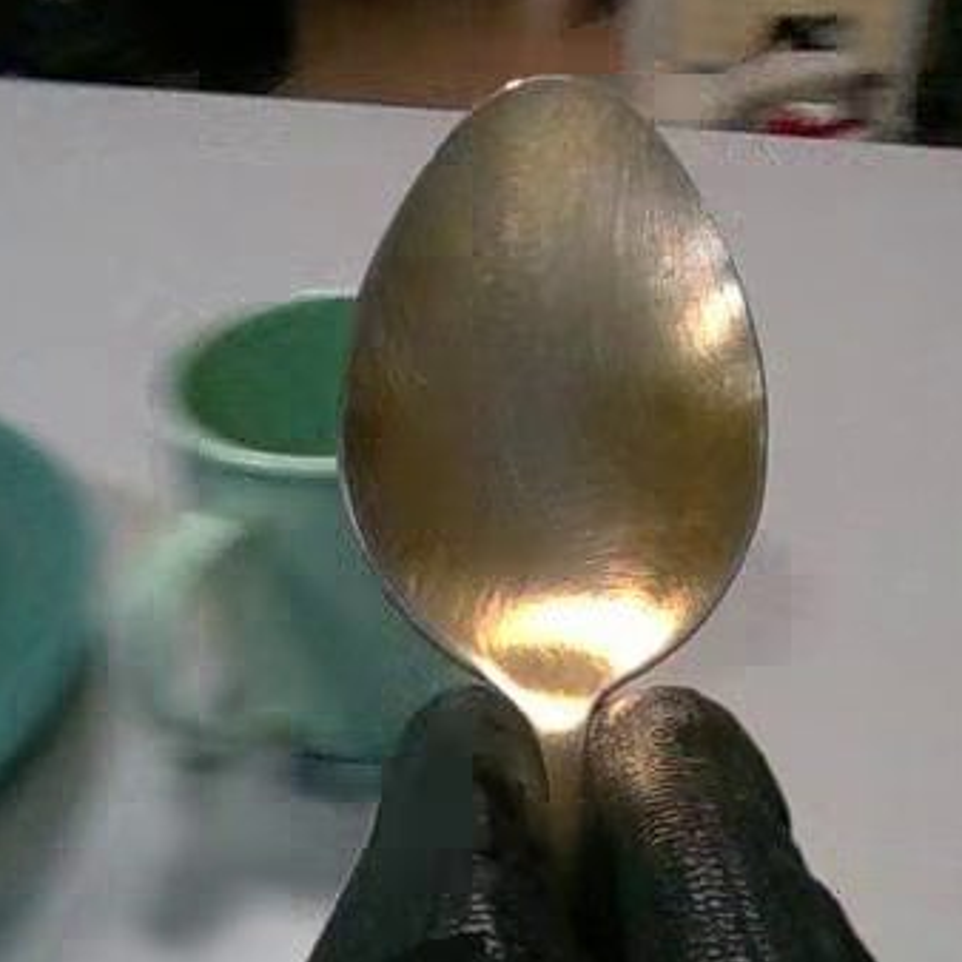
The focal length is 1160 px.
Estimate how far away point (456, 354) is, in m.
0.116
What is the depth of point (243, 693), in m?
0.245
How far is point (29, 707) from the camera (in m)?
0.234
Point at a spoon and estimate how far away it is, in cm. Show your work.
Position in the image: (550, 431)
Opposite edges: (383, 574), (756, 343)
Span in the image = √((756 − 383)² + (574 − 343)²) = 439 px
Real span ≈ 4.5 cm
Depth = focal length × real span ÷ span in the image = 1160 × 4.5 ÷ 439 = 11.9 cm
